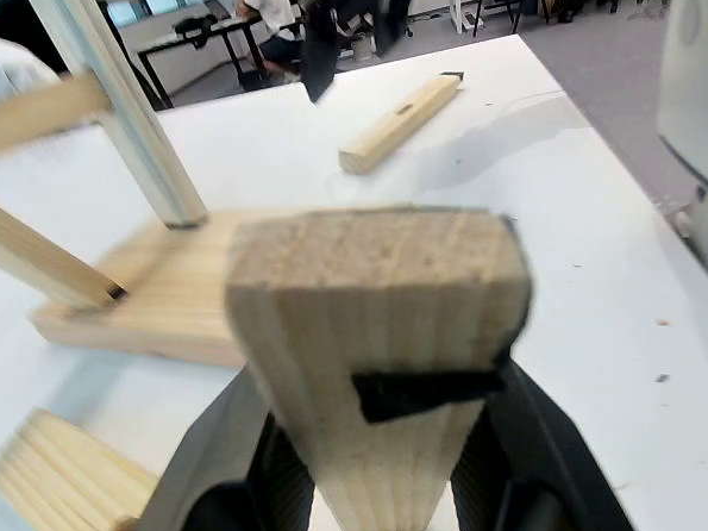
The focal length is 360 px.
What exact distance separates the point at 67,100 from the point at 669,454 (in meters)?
0.353

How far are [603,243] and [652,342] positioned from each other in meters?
0.073

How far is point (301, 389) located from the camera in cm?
5.1

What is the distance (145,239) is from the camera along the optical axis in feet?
0.977

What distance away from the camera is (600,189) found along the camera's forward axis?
24.4cm

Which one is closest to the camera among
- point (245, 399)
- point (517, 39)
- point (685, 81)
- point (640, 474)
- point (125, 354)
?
point (245, 399)

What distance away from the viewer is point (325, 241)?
4.3cm

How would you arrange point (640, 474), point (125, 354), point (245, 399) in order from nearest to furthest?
point (245, 399) → point (640, 474) → point (125, 354)

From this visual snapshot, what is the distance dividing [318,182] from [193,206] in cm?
12.0

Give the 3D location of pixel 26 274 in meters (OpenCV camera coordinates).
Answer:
(-0.184, 0.006, 0.210)

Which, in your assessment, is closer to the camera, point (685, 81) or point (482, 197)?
point (685, 81)

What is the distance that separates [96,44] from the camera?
0.248 metres

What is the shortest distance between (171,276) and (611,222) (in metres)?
0.279

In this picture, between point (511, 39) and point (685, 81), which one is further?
point (511, 39)

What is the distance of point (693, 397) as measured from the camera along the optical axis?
12.5 cm

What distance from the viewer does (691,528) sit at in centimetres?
9.6

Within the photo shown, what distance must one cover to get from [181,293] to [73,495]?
0.114m

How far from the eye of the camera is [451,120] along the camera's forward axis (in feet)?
1.348

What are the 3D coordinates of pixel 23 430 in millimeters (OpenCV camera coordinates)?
(-154, 77, 166)

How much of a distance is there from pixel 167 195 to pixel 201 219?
0.029 m

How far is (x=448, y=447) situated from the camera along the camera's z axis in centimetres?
6.0

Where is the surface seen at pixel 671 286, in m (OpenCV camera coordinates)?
(0.152, 0.010, 0.167)
